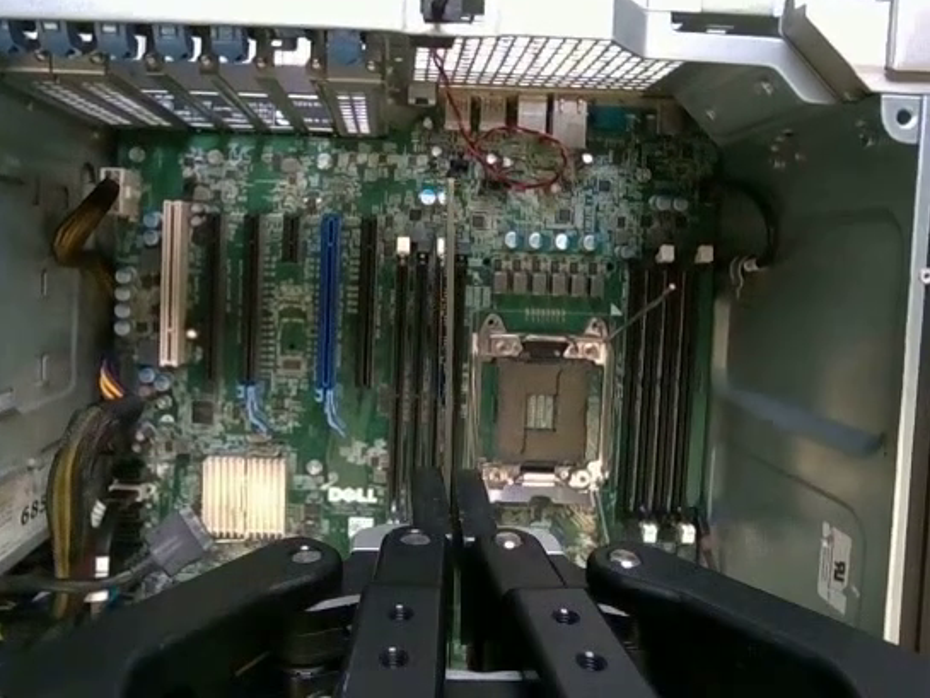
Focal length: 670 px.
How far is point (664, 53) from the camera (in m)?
0.22
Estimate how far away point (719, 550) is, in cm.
35.8
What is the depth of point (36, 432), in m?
0.30
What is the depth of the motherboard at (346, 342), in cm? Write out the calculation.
Actual size ≈ 28.5 cm
Endpoints: (116, 352), (646, 329)
Size in pixels = √((646 − 116)² + (352 − 329)²) = 530 px
Depth = focal length × actual size / size in pixels = 670 × 28.5 / 530 = 36.0 cm
